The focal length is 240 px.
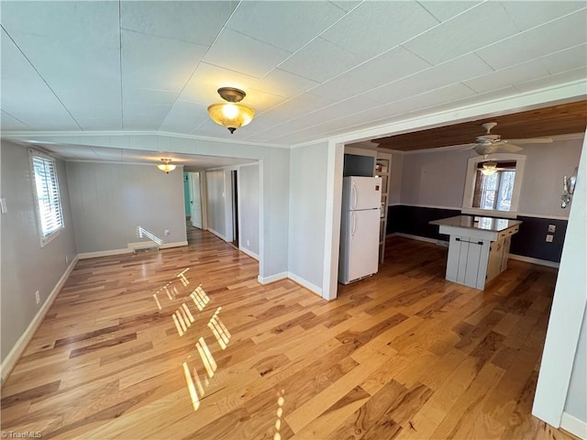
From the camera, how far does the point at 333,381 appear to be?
200 centimetres

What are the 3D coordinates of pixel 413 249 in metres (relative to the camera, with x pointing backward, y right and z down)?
(-5.96, 3.01, 0.75)

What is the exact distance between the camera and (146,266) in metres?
4.70

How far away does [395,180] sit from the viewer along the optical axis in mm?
7043

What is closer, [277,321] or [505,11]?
[505,11]

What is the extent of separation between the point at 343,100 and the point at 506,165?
5668 millimetres

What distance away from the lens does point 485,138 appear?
303 centimetres

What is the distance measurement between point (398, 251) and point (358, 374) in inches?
169

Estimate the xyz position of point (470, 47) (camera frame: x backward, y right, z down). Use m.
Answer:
(-1.08, 0.81, -0.79)

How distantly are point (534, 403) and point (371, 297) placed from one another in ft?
6.15

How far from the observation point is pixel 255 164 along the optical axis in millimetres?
4832

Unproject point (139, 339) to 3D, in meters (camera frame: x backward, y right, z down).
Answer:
(-2.51, -1.62, 1.27)

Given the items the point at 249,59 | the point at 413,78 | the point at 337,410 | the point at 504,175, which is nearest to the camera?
the point at 249,59

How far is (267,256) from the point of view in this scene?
395cm

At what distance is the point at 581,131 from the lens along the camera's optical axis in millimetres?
3908

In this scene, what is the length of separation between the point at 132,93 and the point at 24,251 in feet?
7.78

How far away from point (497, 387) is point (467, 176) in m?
5.24

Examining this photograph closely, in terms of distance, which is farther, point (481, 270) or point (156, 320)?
point (481, 270)

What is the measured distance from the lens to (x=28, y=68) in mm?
1093

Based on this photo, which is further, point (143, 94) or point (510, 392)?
point (510, 392)

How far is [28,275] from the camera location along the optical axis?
2594mm

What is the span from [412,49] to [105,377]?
3154 millimetres

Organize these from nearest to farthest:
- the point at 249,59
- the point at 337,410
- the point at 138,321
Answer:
the point at 249,59
the point at 337,410
the point at 138,321
